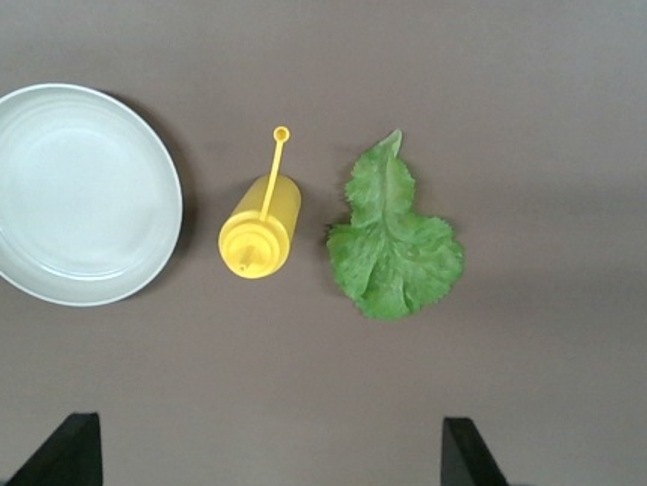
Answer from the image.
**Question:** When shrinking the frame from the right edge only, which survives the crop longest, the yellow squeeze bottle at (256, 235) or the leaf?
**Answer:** The yellow squeeze bottle

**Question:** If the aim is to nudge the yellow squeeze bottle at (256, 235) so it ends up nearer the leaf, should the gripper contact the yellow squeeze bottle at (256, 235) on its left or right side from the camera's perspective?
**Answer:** Left

